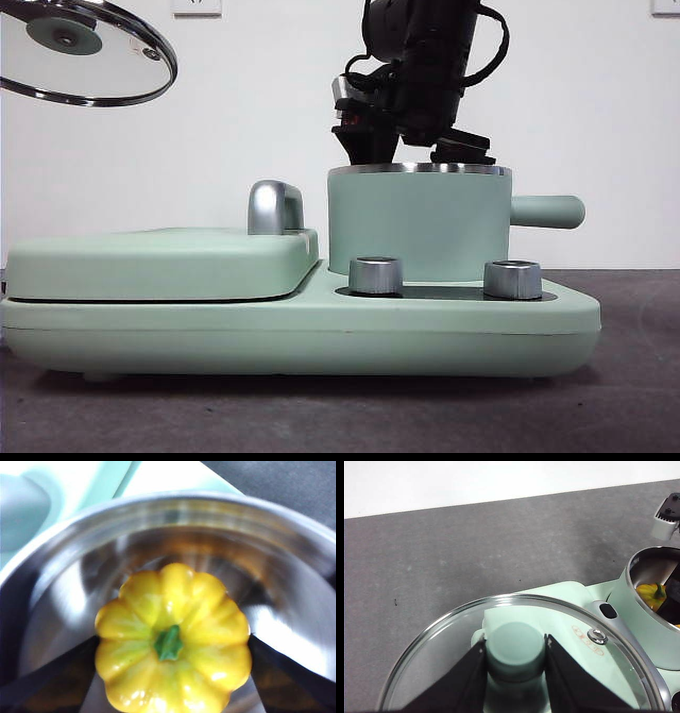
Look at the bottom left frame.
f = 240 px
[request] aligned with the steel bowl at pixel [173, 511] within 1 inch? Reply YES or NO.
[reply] NO
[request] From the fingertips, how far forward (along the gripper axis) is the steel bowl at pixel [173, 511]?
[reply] roughly 0.8 inches
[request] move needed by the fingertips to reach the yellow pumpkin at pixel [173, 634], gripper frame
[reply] left 0.0 inches, then up 0.6 inches, then back 0.7 inches
